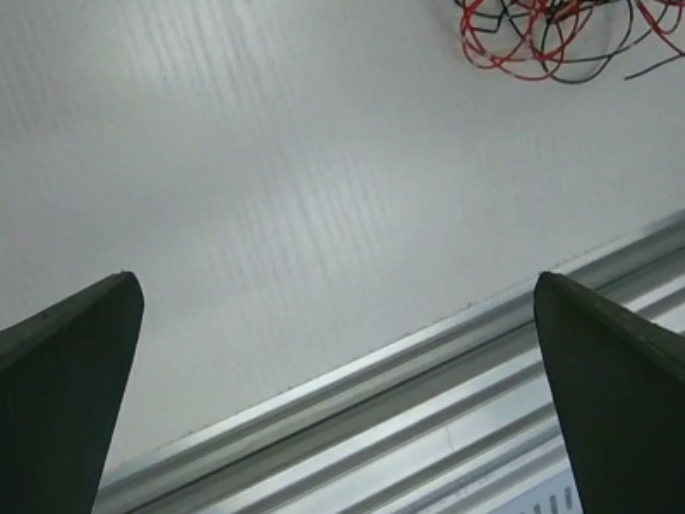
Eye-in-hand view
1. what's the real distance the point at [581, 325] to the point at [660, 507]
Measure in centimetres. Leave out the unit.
3.6
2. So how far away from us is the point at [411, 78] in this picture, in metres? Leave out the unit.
0.303
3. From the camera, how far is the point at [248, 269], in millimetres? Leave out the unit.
301
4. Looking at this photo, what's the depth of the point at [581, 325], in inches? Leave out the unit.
4.8
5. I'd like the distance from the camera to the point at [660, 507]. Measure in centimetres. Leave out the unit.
9.4
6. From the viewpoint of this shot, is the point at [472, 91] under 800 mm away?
Yes
